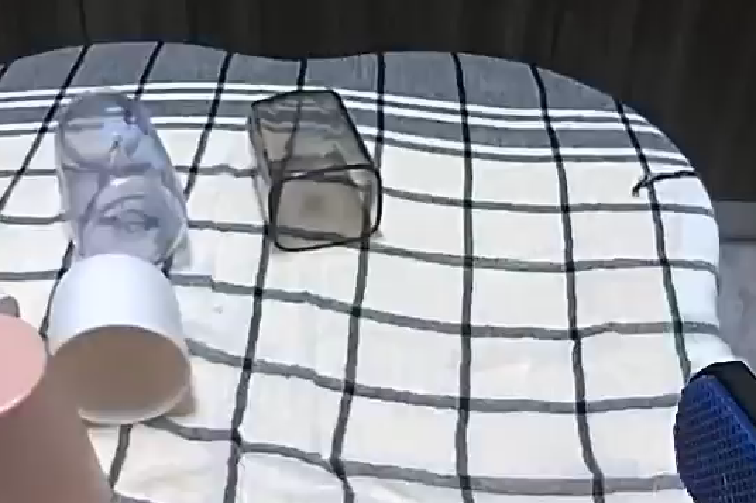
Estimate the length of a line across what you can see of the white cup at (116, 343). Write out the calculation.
Real size ≈ 8.4 cm
Endpoints: (102, 253), (130, 423)
Apparent size = √((130 - 102)² + (423 - 253)²) = 172 px
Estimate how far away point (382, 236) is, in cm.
51.7
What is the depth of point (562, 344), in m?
0.438
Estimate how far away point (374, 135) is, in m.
0.604
